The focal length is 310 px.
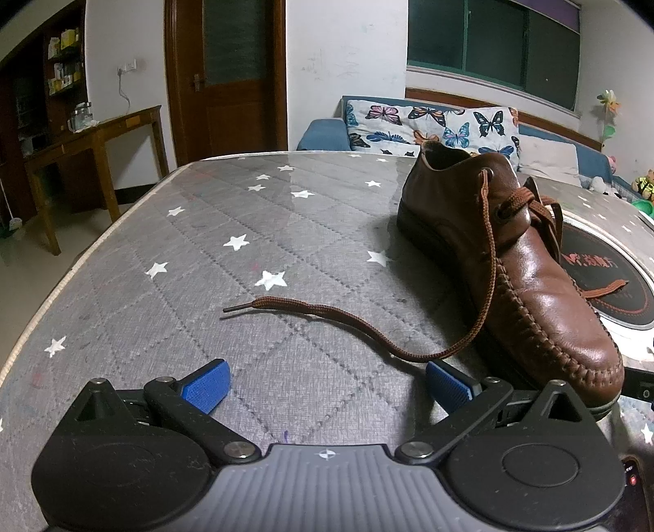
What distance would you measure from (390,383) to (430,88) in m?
2.70

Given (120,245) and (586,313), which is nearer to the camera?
(586,313)

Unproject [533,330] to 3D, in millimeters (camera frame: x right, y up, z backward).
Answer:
(103, -30, -125)

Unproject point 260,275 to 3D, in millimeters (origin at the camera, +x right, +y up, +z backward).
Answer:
(-50, -7, -228)

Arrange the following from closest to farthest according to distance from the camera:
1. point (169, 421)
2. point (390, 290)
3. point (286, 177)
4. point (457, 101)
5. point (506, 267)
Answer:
point (169, 421), point (506, 267), point (390, 290), point (286, 177), point (457, 101)

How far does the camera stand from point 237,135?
222.0 cm

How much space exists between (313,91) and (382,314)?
202.7 centimetres

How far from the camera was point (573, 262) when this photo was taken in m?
0.27

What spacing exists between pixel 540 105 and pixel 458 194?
10.404ft

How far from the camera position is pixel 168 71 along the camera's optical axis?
5.465ft

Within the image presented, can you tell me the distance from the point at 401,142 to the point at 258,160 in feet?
4.47

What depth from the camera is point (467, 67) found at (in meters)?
2.17

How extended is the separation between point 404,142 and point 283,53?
100.8 cm

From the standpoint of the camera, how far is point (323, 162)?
483mm

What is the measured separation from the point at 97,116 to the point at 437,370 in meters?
2.90

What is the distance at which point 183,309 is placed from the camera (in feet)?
0.64

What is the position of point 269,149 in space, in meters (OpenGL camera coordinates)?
(-0.458, 0.930, -2.280)

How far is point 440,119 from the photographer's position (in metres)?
1.64

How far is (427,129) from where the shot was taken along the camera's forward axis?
1.65 meters

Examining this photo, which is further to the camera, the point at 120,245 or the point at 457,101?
the point at 457,101

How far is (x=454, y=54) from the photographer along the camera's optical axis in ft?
6.95

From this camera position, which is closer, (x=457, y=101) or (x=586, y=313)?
(x=586, y=313)

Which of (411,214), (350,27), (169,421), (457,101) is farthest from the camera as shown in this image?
(457,101)
